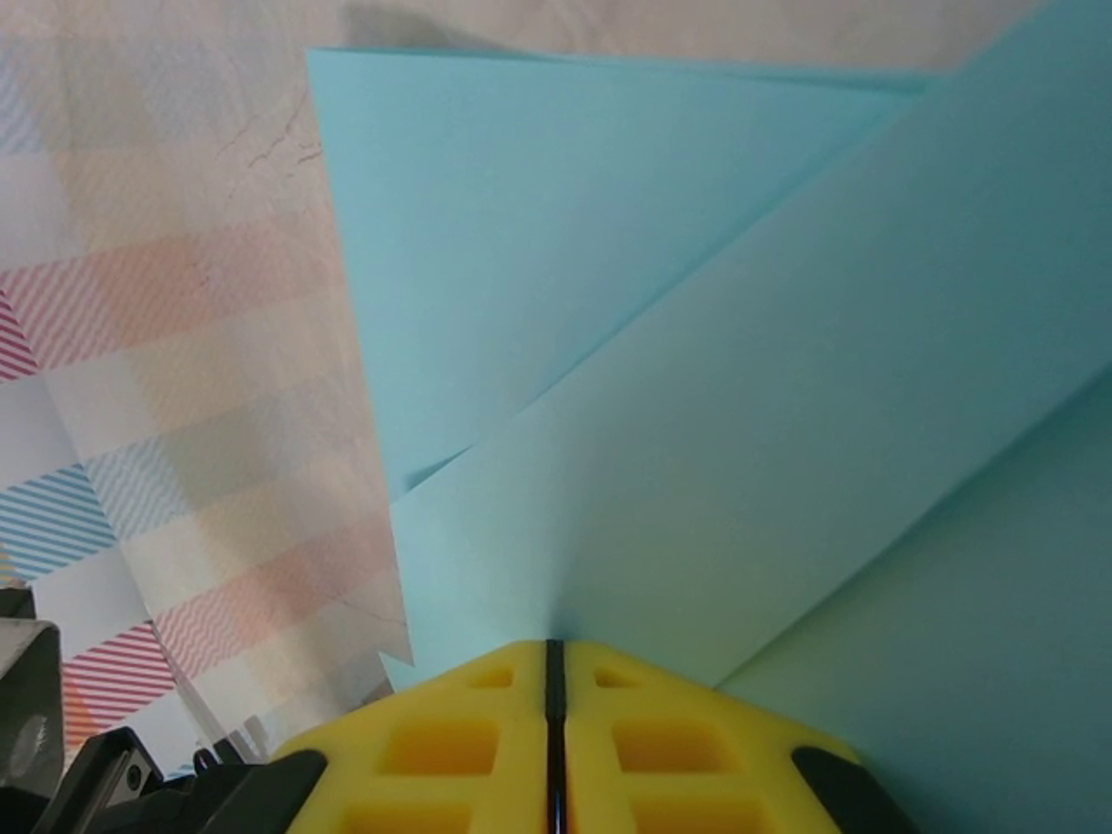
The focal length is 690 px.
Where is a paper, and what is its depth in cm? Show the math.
Pixel: (761, 433)
Edge pixels: (707, 266), (909, 525)
Size in pixels = √((909 − 707)² + (525 − 266)²) = 328 px
True size ≈ 2.4 cm
Depth = focal length × true size ÷ size in pixels = 690 × 2.4 ÷ 328 = 5.0 cm
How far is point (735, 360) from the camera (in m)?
0.05
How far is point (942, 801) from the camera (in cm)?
5.7
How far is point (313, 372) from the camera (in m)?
0.12
